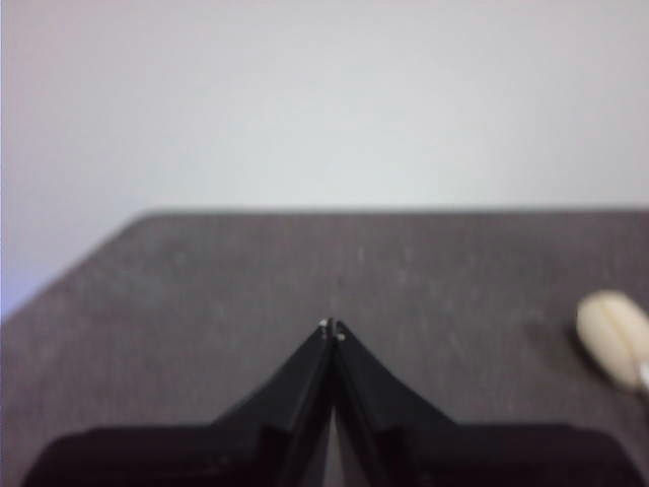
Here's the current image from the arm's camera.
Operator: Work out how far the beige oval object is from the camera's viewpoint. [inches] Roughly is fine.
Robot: 15 inches
